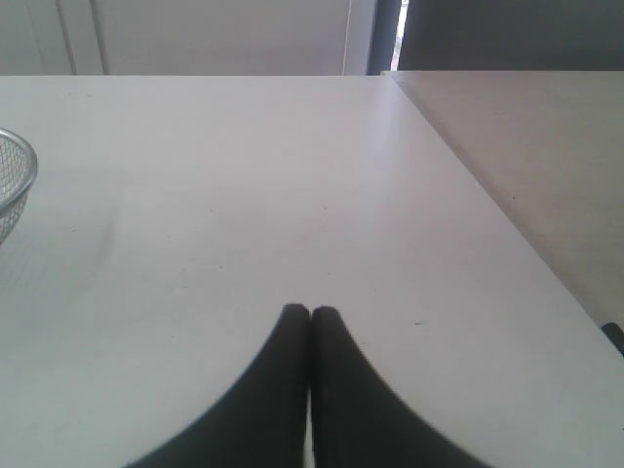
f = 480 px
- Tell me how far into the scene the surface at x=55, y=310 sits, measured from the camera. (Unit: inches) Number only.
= 12.6
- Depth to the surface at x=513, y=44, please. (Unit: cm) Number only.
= 106.9
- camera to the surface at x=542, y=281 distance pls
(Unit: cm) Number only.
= 35.9
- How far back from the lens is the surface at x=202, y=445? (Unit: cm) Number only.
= 6.8
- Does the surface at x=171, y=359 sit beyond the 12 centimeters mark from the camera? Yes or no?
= Yes
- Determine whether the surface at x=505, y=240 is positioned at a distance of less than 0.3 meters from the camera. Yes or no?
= No
